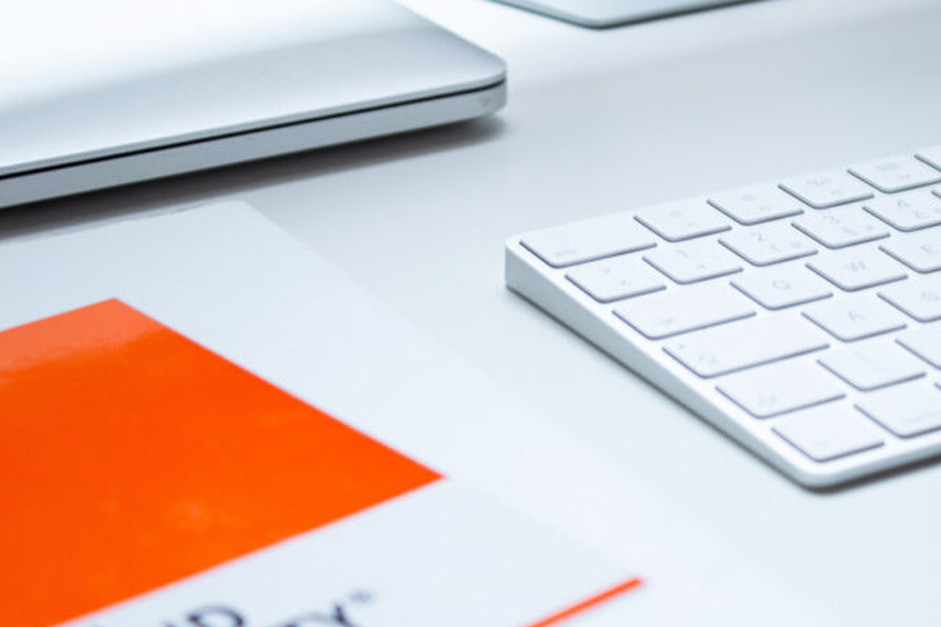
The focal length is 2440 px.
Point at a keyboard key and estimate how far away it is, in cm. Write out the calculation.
Position in the image: (745, 344)
Edges: (665, 352), (819, 334)
Apparent size = √((819 − 665)² + (352 − 334)²) = 155 px
Actual size ≈ 3.0 cm
Distance from the camera = focal length × actual size ÷ apparent size = 2440 × 3.0 ÷ 155 = 47.2 cm
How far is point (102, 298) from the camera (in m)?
0.481
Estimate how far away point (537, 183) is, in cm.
54.2
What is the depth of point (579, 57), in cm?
60.7
